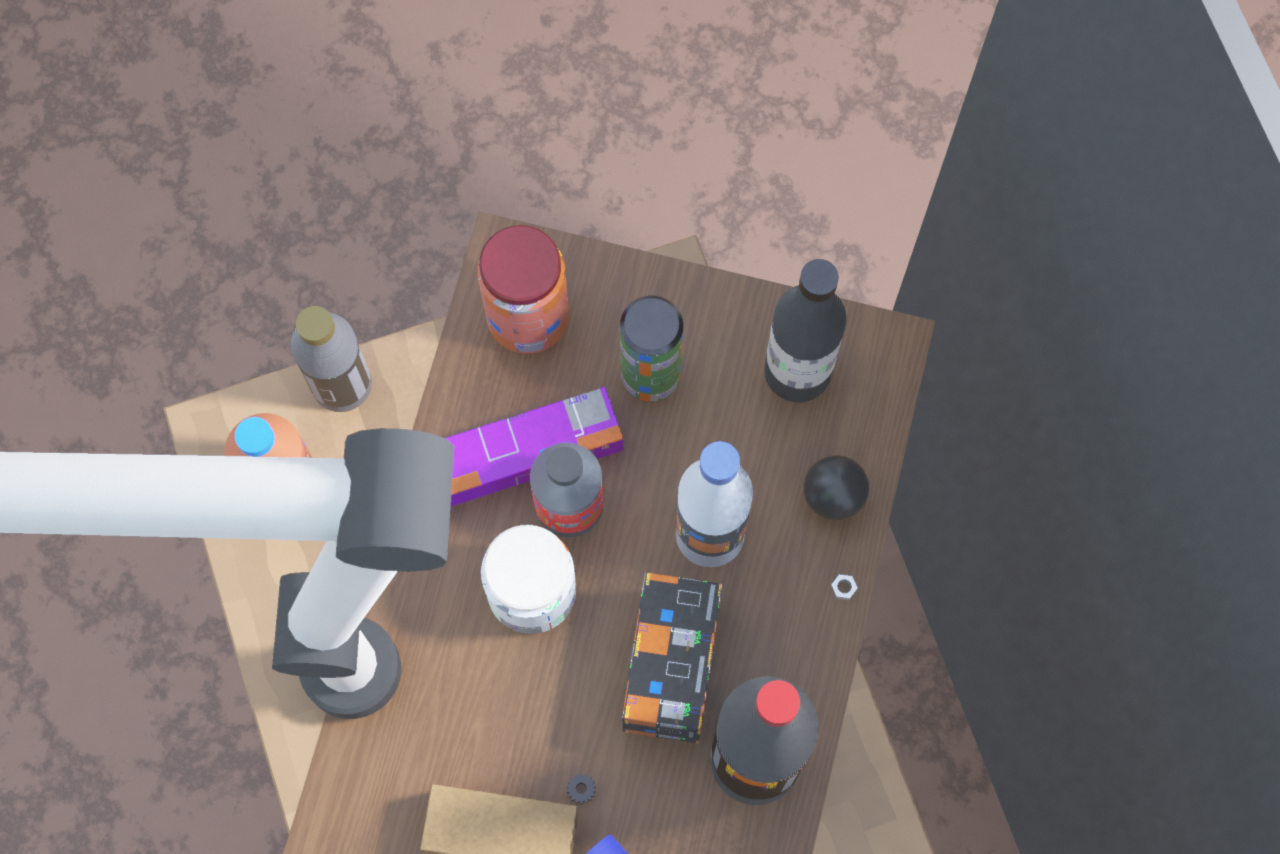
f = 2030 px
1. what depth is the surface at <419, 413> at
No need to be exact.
1.8 m
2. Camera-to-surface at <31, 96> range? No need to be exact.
2.9 m
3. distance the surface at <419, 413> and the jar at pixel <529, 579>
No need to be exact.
0.2 m
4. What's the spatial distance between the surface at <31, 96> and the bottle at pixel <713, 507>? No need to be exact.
1.7 m
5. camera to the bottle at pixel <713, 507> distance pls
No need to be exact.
1.6 m
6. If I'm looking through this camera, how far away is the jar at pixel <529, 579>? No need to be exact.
1.7 m
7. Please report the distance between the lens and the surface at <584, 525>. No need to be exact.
1.7 m
